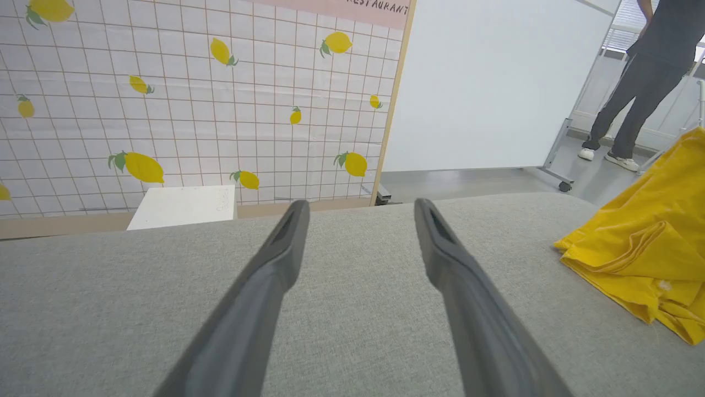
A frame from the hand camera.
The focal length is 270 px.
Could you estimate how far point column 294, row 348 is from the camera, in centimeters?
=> approximately 19.2 centimeters
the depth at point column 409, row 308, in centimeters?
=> approximately 23.5 centimeters
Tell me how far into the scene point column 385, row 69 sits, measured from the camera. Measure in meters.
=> approximately 0.764 meters
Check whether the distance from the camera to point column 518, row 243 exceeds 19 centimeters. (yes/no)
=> yes
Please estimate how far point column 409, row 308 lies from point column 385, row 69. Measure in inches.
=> approximately 27.2 inches
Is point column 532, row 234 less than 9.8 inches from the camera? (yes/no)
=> no
